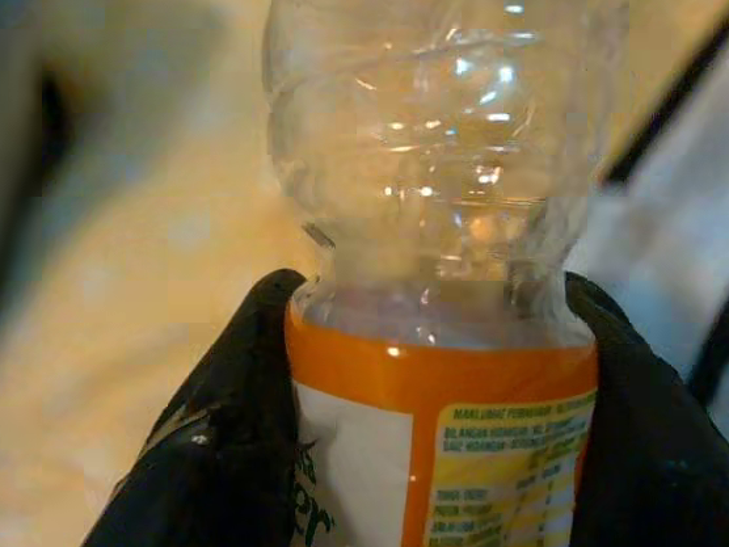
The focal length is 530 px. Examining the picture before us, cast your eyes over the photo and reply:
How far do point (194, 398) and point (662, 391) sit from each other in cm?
5.6

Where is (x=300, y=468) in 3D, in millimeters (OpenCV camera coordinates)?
(-8, 26, 72)

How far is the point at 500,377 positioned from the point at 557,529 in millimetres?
24

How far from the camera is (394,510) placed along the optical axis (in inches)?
2.51

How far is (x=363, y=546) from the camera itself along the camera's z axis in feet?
0.214

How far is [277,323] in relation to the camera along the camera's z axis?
77 millimetres

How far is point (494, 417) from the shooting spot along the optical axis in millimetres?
61

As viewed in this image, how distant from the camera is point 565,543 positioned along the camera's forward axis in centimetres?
6.9

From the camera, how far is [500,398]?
6.1cm

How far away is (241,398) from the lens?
0.216 feet

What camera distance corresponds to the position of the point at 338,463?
0.067 m

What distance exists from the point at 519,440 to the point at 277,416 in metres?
0.031

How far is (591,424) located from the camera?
0.220 ft

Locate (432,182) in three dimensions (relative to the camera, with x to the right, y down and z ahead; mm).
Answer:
(10, -13, 74)

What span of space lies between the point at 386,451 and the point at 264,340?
23 millimetres

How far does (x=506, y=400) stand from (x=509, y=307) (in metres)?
0.012

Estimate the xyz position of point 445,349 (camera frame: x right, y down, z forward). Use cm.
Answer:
(0.9, 0.9, 6.1)
